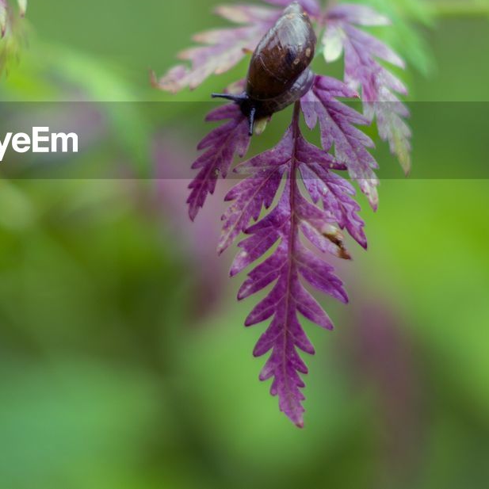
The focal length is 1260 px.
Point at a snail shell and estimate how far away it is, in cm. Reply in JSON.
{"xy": [278, 66], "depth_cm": 14.7}
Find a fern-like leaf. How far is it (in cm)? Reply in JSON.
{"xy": [292, 250], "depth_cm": 14.5}
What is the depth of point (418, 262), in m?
0.28
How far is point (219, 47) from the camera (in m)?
0.16
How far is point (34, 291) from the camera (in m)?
0.28
